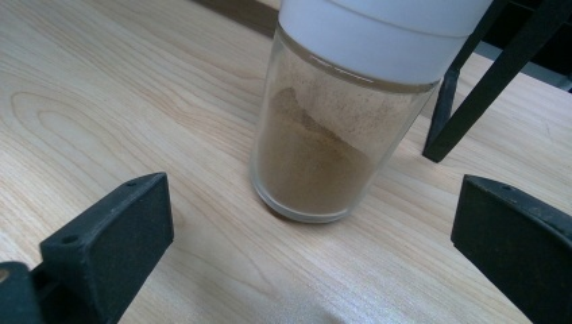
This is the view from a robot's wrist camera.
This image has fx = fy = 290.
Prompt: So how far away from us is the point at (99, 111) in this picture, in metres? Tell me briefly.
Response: The range from the camera to the point at (99, 111) is 0.104 m.

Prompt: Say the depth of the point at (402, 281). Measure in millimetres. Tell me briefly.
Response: In this image, the depth of the point at (402, 281) is roughly 86 mm.

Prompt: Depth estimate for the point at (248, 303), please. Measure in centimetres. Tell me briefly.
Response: The point at (248, 303) sits 7.2 cm from the camera.

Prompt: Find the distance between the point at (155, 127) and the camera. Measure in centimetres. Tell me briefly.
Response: The point at (155, 127) has a depth from the camera of 10.5 cm.

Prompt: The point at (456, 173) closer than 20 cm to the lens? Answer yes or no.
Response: Yes

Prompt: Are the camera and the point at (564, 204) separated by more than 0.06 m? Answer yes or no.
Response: Yes

